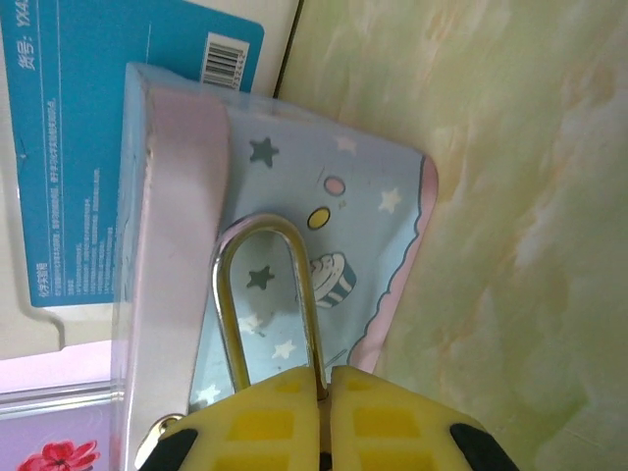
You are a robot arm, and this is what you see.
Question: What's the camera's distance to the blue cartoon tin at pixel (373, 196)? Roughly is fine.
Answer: The blue cartoon tin at pixel (373, 196) sits about 0.10 meters away.

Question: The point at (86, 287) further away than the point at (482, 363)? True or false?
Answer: true

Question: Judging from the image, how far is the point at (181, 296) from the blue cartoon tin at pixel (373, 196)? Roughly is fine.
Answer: Around 0.05 meters, point to point.

